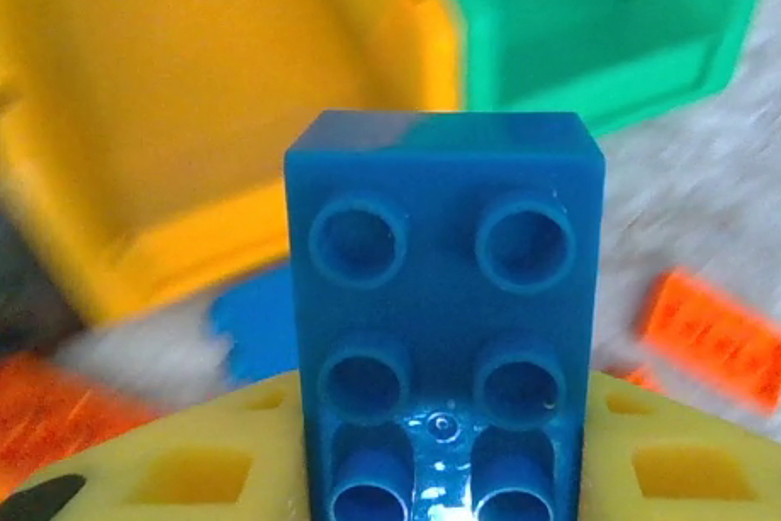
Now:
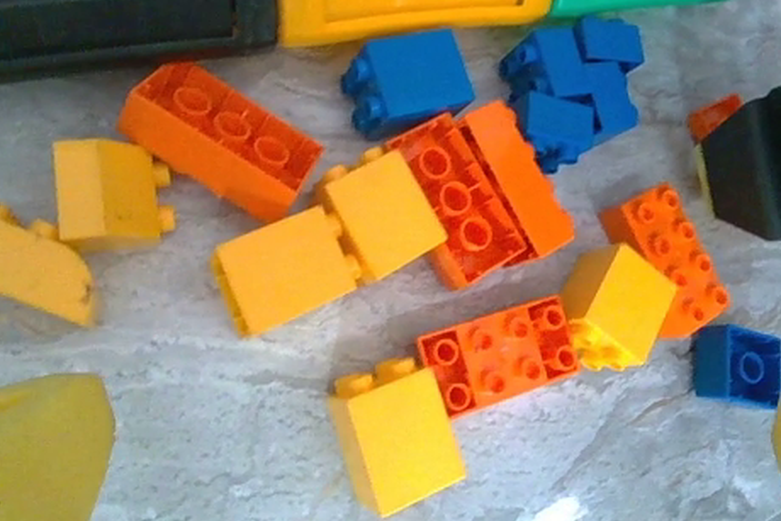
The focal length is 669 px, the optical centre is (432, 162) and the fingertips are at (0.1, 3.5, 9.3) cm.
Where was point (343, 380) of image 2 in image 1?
out of view
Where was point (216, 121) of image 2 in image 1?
[32, 439]
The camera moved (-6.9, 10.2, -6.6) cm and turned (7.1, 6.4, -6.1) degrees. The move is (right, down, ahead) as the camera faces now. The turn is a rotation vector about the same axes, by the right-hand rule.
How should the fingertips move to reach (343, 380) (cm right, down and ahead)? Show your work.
Match in image 1: out of view, so can't triangulate
Depth ≈ 23.3 cm
Right of the camera = (x - centre x) · depth / focal length = (343 - 432) · 23.3 / 669 = -3.1 cm
Down from the camera = (y - centre y) · depth / focal length = (380 - 162) · 23.3 / 669 = 7.6 cm
From the fingertips = (right, down, depth) - fingertips = (-3.1, 7.6, 23.3) - (0.1, 3.5, 9.3) = (-3.2, 4.1, 14.0) cm
Between the fingers? no
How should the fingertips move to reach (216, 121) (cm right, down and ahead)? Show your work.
Match in image 1: (32, 439)
Lens distortion: small
With the camera's turn undone = (32, 439) rotated by (-7.1, -6.4, 6.1) degrees = (-144, 514)
Shift in y = 514 - 121 = 393 px
Pixels from centre = 514 - 162 = 352 px
Depth = (focal length · move down - pixels from centre · move ahead) / shift = (669 · 10.2 - 352 · (-6.6)) / 393 = (6823.8 - (-2323.2)) / 393 = 9147 / 393 = 23.3 cm
Right of the camera = (x - centre x) · depth / focal length = (216 - 432) · 23.3 / 669 = -7.5 cm
Down from the camera = (y - centre y) · depth / focal length = (121 - 162) · 23.3 / 669 = -1.4 cm
From the fingertips = (right, down, depth) - fingertips = (-7.5, -1.4, 23.3) - (0.1, 3.5, 9.3) = (-7.6, -4.9, 14.0) cm
Between the fingers? no
